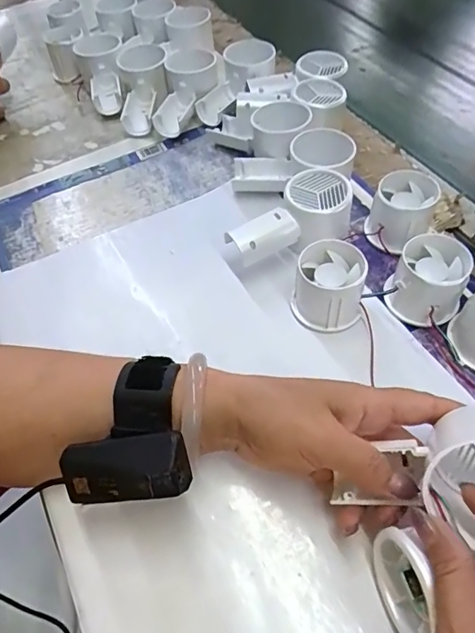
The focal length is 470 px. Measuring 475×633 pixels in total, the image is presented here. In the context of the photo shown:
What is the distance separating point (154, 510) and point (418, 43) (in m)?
1.258

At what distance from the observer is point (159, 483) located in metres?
0.244

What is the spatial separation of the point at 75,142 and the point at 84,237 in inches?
6.39

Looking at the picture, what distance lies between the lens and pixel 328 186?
1.322ft

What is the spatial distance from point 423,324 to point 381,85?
1.392 ft

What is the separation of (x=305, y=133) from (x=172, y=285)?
19.1 cm

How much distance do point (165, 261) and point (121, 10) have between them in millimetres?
419

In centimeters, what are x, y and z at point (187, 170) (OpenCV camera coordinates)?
(-5.3, -15.6, 50.6)

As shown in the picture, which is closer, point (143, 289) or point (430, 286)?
point (430, 286)

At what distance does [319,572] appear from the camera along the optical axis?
281 millimetres

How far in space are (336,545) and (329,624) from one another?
0.042 meters

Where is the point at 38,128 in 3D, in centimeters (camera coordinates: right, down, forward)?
(-24.0, -22.7, 57.0)

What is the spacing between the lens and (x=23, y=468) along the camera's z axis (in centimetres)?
29.6

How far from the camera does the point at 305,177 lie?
407 mm

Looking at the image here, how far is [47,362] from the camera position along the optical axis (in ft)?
1.001

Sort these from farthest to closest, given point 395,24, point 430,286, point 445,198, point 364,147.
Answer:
point 395,24 → point 364,147 → point 445,198 → point 430,286

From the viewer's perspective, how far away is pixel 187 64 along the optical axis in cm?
55.1

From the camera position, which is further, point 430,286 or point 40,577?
point 40,577

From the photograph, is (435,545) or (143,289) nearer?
(435,545)

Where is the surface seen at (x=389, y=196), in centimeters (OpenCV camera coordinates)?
(13.1, -10.4, 40.8)

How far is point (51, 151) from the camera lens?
53.5 centimetres

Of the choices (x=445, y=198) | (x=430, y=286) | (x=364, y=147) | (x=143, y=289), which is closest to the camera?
(x=430, y=286)

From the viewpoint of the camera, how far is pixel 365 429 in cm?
27.0
